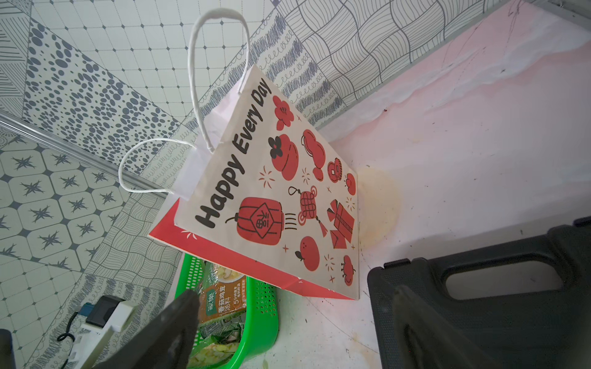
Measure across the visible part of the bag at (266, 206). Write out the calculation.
Actual size: about 21.1 cm
Edges: (251, 276), (290, 102)
Apparent size = sqrt((290 - 251)^2 + (276 - 102)^2) = 178 px
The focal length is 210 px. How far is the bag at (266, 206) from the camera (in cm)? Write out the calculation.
Depth = focal length * actual size / apparent size = 210 * 21.1 / 178 = 24.9 cm
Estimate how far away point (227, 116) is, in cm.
21.3
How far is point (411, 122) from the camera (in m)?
0.38
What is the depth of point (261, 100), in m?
0.25
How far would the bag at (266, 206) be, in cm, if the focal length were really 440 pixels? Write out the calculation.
Depth = focal length * actual size / apparent size = 440 * 21.1 / 178 = 52.2 cm
